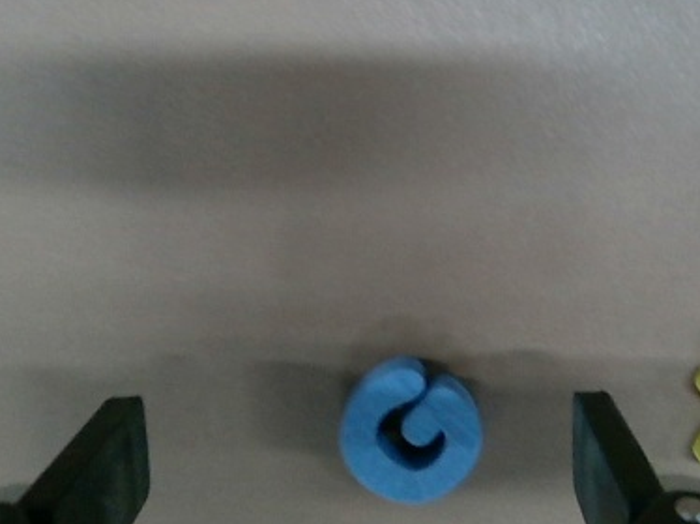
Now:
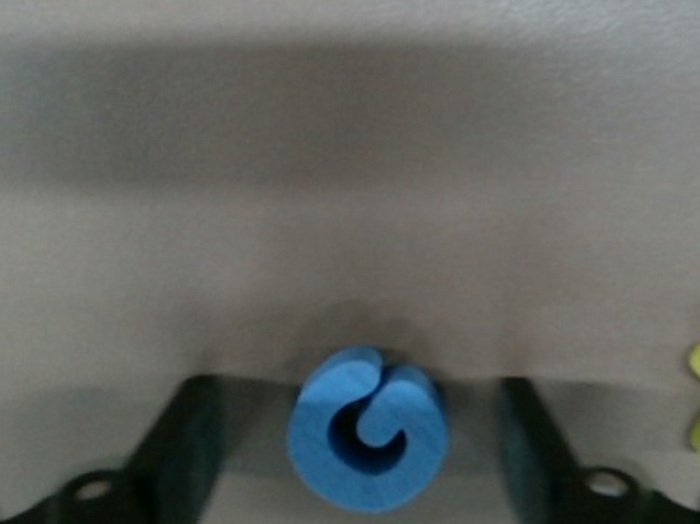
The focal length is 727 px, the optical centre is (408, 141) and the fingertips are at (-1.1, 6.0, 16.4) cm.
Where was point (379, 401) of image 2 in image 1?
[423, 405]
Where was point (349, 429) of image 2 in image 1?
[395, 429]
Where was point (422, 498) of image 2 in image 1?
[452, 493]
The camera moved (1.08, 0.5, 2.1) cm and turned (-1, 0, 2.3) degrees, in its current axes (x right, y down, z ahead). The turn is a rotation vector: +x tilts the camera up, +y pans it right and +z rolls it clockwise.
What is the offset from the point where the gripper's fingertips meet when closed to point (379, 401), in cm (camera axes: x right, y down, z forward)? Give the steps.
Match in image 1: (423, 405)
Lens distortion: small
With the camera's turn undone = (423, 405) rotated by (1, 0, -2.3) degrees = (433, 390)
Disparity in x = 433 − 379 = 54 px
Pixels from centre = 433 − 408 = 25 px
Depth = (focal length × move right − pixels from centre × move ahead) / disparity = (727 × 1.08 − 25 × 2.1) / 54 = (785.16 − 52.5) / 54 = 732.66 / 54 = 13.6 cm
Right of the camera = (x − centre x) × depth / focal length = (379 − 408) × 13.6 / 727 = -0.5 cm
Down from the camera = (y − centre y) × depth / focal length = (401 − 141) × 13.6 / 727 = 4.9 cm
From the fingertips = (right, down, depth) − fingertips = (-0.5, 4.9, 13.6) − (-1.1, 6.0, 16.4) = (0.6, -1.1, -2.8) cm
If I closed now, would that point be between the fingertips? maybe
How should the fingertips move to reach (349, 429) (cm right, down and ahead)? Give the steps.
Match in image 1: (395, 429)
Lens distortion: small
With the camera's turn undone = (395, 429) rotated by (1, 0, -2.3) degrees = (406, 415)
Disparity in x = 406 − 349 = 57 px
Pixels from centre = 406 − 408 = -2 px
Depth = (focal length × move right − pixels from centre × move ahead) / disparity = (727 × 1.08 − (-2) × 2.1) / 57 = (785.16 − (-4.2)) / 57 = 789.36 / 57 = 13.8 cm
Right of the camera = (x − centre x) × depth / focal length = (349 − 408) × 13.8 / 727 = -1.1 cm
Down from the camera = (y − centre y) × depth / focal length = (429 − 141) × 13.8 / 727 = 5.5 cm
From the fingertips = (right, down, depth) − fingertips = (-1.1, 5.5, 13.8) − (-1.1, 6.0, 16.4) = (0.0, -0.5, -2.6) cm
If I closed now, would that point be between the fingertips? maybe
